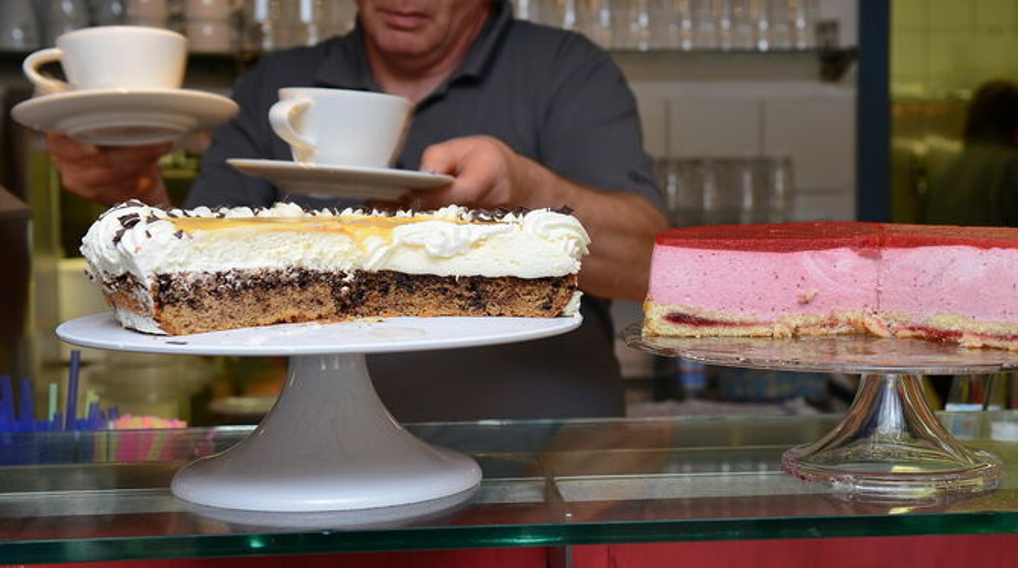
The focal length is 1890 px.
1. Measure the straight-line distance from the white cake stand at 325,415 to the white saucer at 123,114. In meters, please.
Approximately 0.34 metres
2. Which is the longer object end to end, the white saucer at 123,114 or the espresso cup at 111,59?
The white saucer
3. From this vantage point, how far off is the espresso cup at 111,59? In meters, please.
Approximately 1.32 metres
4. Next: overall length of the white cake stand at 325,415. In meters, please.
Approximately 0.29 metres
